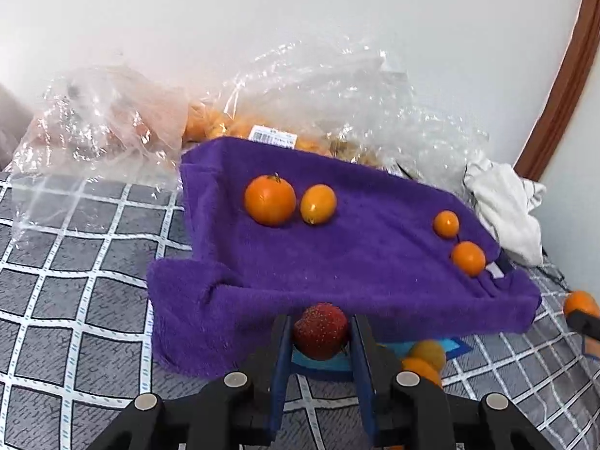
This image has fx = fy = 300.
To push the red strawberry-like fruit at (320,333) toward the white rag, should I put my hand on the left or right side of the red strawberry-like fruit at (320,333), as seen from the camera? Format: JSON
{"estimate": "left"}
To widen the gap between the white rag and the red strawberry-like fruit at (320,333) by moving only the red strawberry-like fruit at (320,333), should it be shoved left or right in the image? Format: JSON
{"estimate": "left"}
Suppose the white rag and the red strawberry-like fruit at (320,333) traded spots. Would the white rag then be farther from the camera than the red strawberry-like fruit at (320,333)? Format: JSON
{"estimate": "no"}
